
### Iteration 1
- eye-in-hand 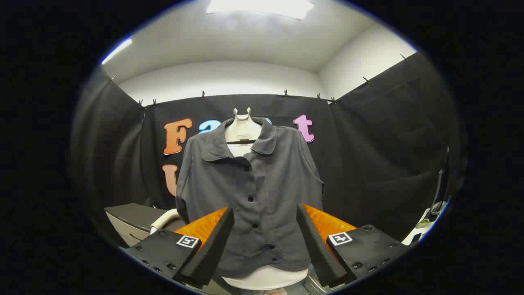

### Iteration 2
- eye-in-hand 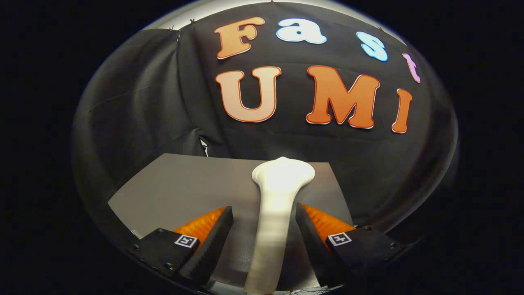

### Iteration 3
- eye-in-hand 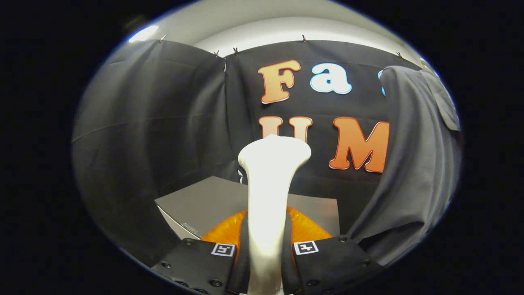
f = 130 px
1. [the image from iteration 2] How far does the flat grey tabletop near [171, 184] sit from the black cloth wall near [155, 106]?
Around 24.1 inches
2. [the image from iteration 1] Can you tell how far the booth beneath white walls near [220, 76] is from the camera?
Around 59.1 inches

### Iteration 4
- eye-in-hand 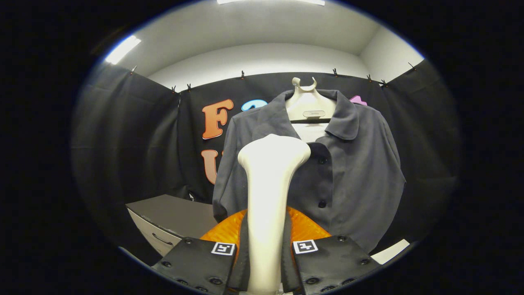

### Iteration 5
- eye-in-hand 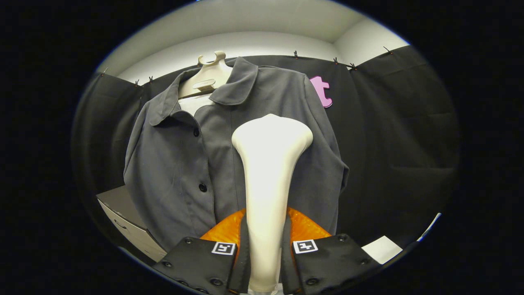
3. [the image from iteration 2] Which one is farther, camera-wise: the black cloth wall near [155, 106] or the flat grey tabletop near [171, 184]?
The black cloth wall

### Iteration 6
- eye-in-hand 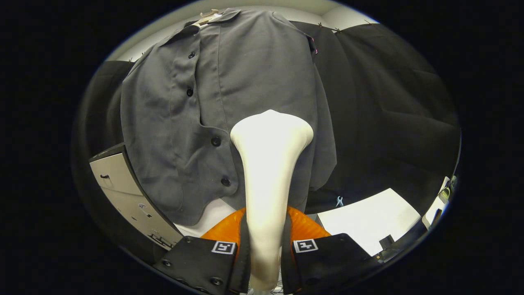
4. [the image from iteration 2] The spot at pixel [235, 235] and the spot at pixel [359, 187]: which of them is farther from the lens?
The spot at pixel [359, 187]
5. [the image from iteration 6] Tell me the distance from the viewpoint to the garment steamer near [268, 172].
Around 4.7 inches
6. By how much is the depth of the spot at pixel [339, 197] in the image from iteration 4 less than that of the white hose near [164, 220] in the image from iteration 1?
5.3 inches
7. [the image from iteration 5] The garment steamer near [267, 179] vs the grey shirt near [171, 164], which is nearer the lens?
The garment steamer
